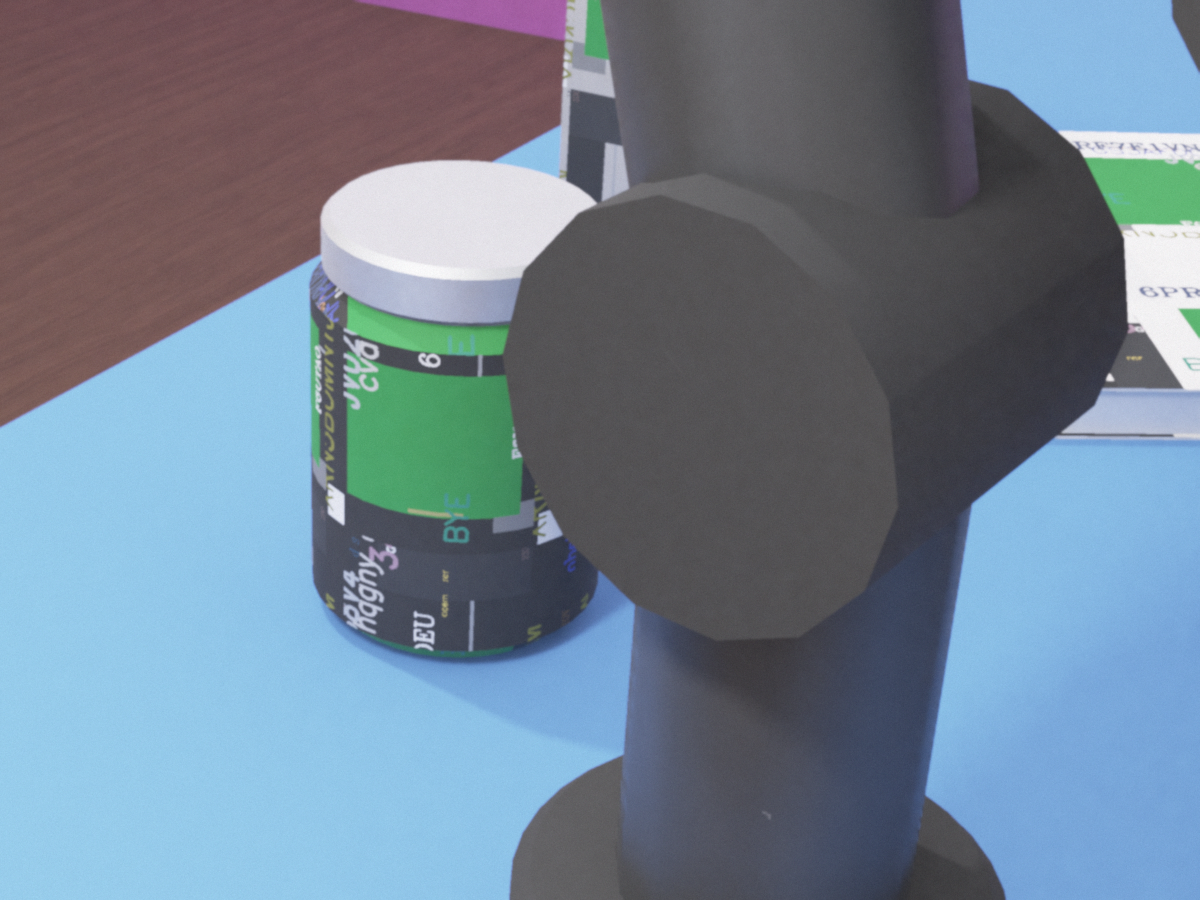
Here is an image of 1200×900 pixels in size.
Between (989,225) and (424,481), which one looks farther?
(424,481)

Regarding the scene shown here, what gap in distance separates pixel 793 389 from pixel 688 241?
1.11 inches

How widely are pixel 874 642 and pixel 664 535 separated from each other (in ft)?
0.15

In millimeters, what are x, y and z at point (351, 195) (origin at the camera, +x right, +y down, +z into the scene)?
(-62, -63, 542)

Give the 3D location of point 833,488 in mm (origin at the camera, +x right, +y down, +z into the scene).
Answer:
(36, 6, 340)

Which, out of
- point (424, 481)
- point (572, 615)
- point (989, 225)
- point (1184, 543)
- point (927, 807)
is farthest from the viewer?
point (1184, 543)

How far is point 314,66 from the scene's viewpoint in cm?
356.0

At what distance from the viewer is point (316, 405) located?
54.7cm

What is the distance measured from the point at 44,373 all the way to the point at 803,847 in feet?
7.53

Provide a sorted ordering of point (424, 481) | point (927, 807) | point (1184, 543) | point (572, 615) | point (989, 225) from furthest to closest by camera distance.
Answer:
point (1184, 543), point (572, 615), point (424, 481), point (927, 807), point (989, 225)

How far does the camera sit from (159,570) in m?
0.59

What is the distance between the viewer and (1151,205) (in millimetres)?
811

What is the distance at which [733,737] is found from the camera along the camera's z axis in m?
0.39

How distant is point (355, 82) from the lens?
11.501ft

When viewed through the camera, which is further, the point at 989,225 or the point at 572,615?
the point at 572,615

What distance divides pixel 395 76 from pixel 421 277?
3.10 meters

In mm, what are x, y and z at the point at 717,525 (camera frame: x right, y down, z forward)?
(19, 12, 357)

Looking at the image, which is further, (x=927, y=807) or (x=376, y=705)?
(x=376, y=705)

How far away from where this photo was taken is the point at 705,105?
0.34 meters

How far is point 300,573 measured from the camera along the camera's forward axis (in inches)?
23.36

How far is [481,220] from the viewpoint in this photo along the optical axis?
0.53 meters

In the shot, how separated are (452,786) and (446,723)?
25 millimetres

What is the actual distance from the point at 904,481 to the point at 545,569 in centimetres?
22.8
